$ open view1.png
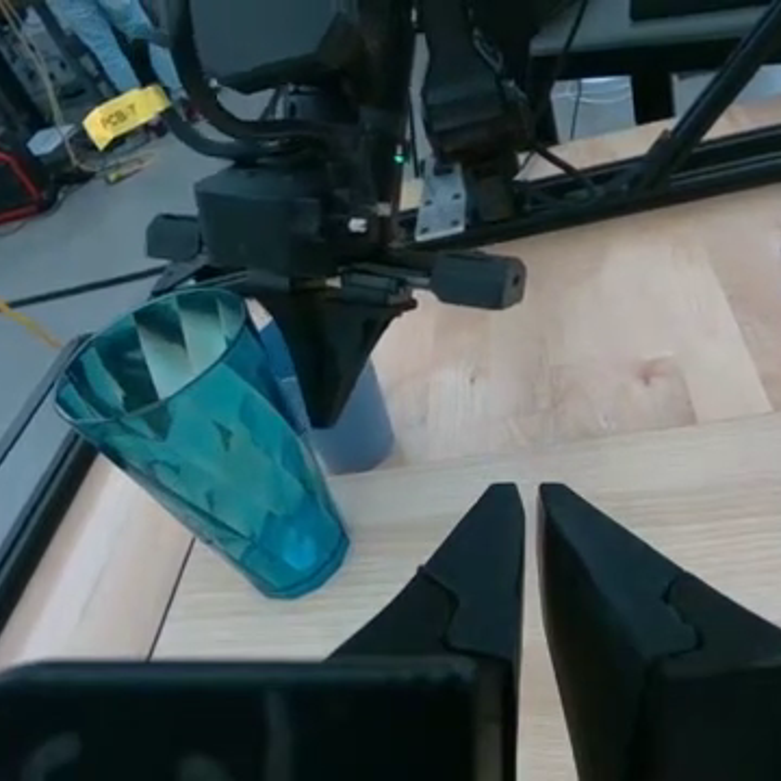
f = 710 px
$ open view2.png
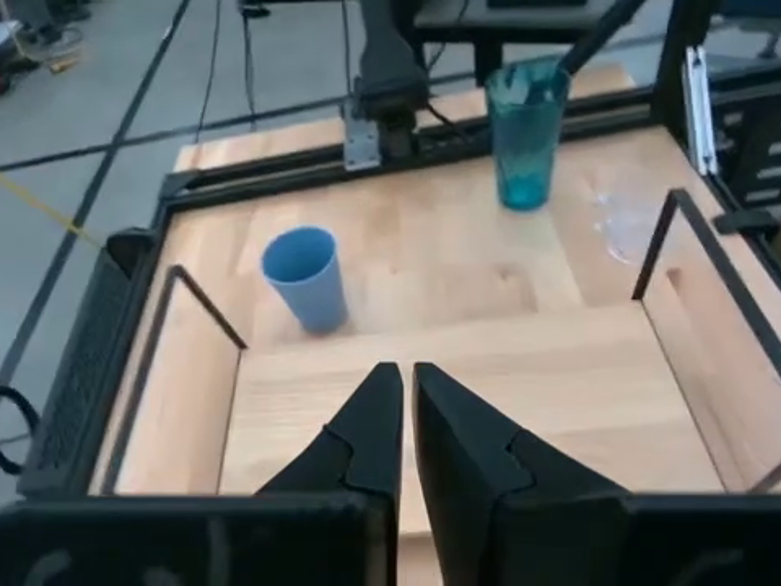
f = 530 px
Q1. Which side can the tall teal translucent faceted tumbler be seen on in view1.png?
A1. Left

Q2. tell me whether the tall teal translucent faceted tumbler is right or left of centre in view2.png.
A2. Right

